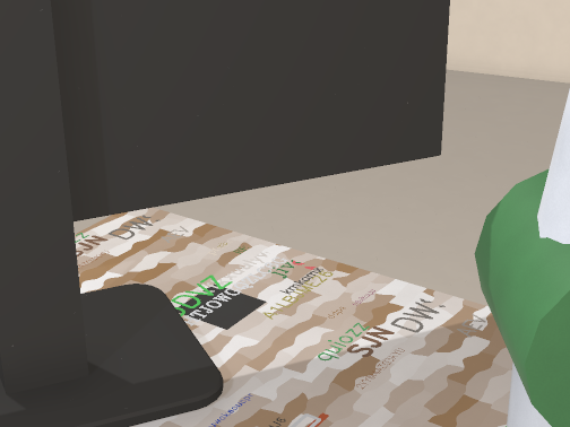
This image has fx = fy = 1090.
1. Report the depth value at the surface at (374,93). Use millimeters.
roughly 758 mm
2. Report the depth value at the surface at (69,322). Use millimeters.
roughly 700 mm
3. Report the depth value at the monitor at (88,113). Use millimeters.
roughly 679 mm
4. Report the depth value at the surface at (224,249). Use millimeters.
roughly 913 mm
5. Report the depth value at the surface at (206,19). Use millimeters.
roughly 687 mm
